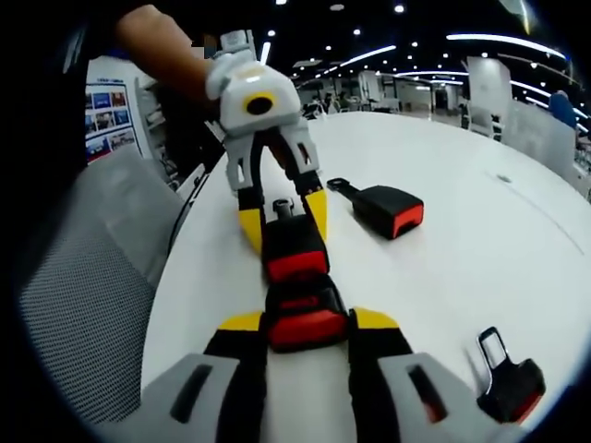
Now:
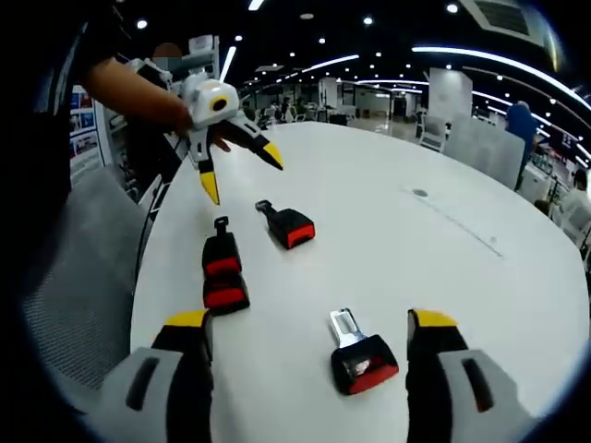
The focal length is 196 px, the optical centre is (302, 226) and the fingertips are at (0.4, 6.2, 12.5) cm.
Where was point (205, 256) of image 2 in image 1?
[265, 247]
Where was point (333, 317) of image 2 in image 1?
[480, 342]
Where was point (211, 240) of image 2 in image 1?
[271, 226]
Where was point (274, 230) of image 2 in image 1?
[367, 213]
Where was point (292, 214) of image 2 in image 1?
[388, 192]
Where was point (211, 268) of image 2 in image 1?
[278, 268]
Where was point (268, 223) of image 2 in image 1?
[353, 205]
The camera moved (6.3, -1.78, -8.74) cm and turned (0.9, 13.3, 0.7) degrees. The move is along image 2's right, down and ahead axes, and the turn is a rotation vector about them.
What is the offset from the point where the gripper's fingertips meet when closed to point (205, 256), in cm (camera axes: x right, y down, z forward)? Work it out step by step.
Same point in image 1: (265, 247)
Lens distortion: too large to triangulate
Depth by eye ≈ 22.4 cm
Right of the camera ≈ -12.3 cm
Down from the camera ≈ 3.8 cm
From the fingertips = (right, down, depth) − fingertips = (-12.3, 3.8, 22.4) − (0.4, 6.2, 12.5) = (-12.7, -2.4, 9.9) cm
Between the fingers? no
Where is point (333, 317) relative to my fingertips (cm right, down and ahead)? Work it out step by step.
Same point in image 1: (480, 342)
Lens distortion: too large to triangulate
Depth by eye ≈ 18.0 cm
Right of the camera ≈ 3.2 cm
Down from the camera ≈ 9.1 cm
From the fingertips = (right, down, depth) − fingertips = (3.2, 9.1, 18.0) − (0.4, 6.2, 12.5) = (2.8, 2.9, 5.5) cm
Between the fingers? no
